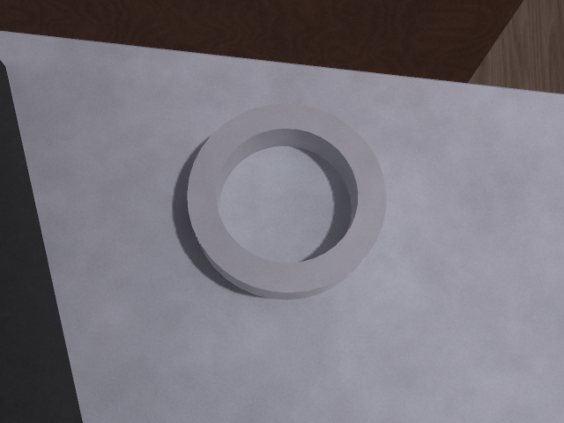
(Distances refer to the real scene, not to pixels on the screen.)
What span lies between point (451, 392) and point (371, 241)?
0.298ft

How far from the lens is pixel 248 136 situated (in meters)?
0.319

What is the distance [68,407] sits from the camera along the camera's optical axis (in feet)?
0.916

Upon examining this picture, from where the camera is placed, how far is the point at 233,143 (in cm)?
31.7

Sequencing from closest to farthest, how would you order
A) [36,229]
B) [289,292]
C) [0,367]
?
[0,367] → [289,292] → [36,229]

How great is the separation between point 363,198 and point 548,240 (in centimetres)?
11.4

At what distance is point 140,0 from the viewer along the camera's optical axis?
65.8 cm

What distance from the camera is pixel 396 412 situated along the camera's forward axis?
302 millimetres

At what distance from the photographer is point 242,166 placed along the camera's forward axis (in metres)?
0.339

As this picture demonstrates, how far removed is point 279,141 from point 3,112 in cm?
15.4

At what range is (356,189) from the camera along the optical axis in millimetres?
315

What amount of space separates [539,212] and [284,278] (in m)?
0.159

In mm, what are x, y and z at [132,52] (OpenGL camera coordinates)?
(-93, 99, -359)

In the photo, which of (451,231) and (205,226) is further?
(451,231)

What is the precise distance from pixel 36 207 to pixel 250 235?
122 millimetres

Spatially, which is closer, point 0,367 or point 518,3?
point 0,367

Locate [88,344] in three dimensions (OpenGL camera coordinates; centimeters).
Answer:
(-10.2, -7.0, -30.6)

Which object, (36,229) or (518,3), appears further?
(518,3)

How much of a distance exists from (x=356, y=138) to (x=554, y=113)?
134 mm

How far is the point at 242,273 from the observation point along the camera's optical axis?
0.296m

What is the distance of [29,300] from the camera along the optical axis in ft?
0.886

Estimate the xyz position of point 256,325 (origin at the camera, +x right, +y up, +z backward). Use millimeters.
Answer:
(-14, -62, -312)

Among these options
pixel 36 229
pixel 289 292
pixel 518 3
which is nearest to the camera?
pixel 289 292
